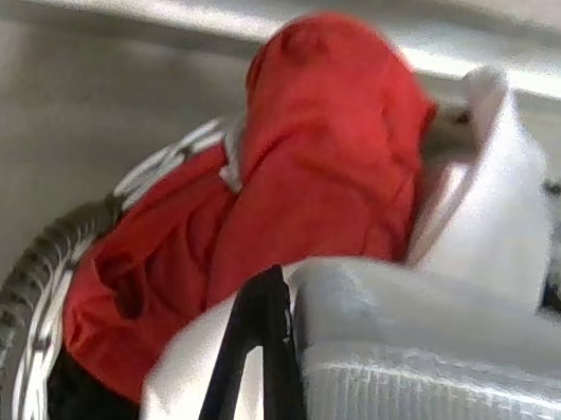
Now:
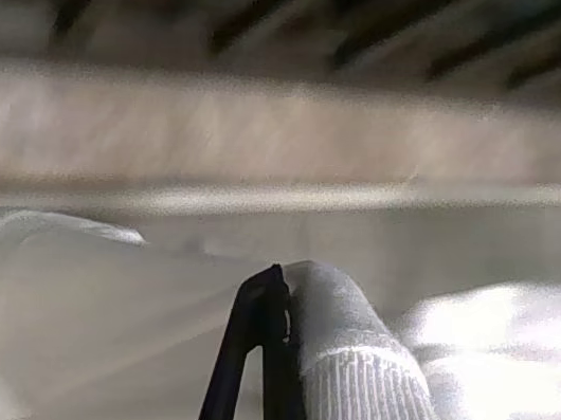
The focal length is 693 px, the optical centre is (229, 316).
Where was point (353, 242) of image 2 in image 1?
out of view
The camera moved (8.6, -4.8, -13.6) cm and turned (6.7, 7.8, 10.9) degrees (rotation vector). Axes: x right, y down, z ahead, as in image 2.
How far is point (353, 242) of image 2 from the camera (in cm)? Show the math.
Same point in image 1: out of view, so can't triangulate
Depth ≈ 117.3 cm
